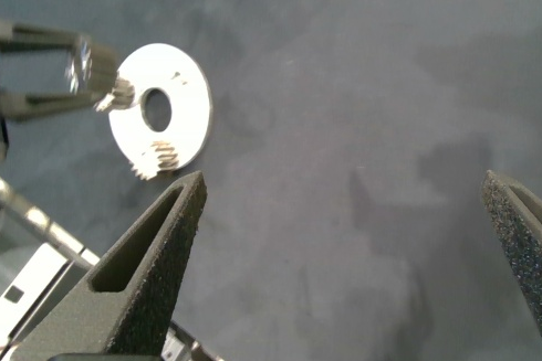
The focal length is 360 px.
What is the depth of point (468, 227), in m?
0.31
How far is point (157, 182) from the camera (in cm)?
42.5
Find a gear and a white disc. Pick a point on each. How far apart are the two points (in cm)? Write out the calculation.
Gear: pixel (158, 158), depth ≈ 37.9 cm
White disc: pixel (158, 67), depth ≈ 39.0 cm
Offset in the image plane ≈ 10.1 cm
Depth offset = 39.0 − 37.9 = 1.1 cm
Total distance = √(offset in the image plane² + depth offset²) = √(10.1² + 1.1²) = 10.2 cm
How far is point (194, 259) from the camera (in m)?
0.42
